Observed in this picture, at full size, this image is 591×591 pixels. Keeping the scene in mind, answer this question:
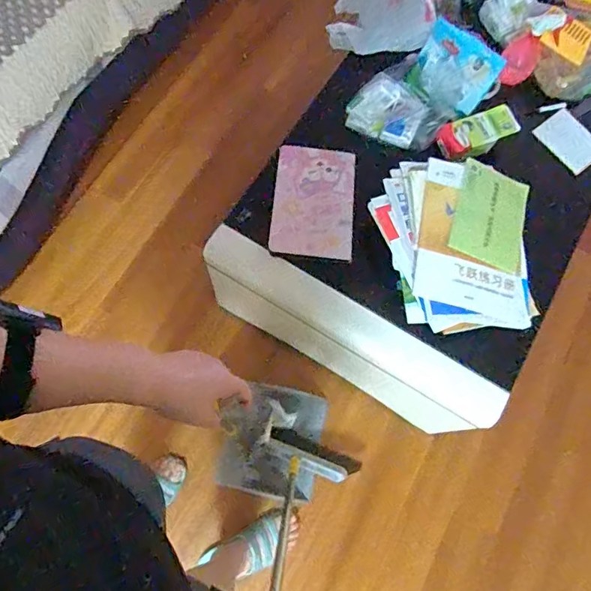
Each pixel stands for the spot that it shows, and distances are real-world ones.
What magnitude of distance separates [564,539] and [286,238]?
1105 mm

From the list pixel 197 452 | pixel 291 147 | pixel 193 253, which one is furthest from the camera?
pixel 193 253

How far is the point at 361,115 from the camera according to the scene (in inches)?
45.16

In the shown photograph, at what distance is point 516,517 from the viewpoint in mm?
1361

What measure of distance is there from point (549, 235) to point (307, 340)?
2.201ft

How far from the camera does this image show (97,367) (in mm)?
441

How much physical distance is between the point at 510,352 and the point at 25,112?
119.4cm

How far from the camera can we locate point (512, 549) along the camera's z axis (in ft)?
4.384

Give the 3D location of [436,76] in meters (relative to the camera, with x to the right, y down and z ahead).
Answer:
(0.317, -0.495, 1.103)

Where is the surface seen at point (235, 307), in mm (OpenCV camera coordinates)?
(-179, 35, 1451)

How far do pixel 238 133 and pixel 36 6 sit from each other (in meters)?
0.676

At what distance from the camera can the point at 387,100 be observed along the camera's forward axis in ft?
3.747

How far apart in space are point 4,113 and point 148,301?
24.26 inches

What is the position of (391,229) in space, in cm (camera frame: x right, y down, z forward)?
(19.5, -13.4, 99.9)

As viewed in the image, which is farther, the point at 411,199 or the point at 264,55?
the point at 264,55

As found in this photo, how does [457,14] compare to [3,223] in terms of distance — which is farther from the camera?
[457,14]

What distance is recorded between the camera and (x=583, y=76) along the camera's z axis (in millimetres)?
1220

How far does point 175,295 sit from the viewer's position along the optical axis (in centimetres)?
149.9

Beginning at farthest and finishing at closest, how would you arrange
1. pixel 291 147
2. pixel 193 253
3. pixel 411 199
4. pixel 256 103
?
pixel 256 103, pixel 193 253, pixel 291 147, pixel 411 199

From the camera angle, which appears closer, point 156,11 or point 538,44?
point 538,44

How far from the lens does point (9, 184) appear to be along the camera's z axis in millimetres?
1147

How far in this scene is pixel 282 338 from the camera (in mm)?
1425

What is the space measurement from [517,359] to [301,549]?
28.82 inches
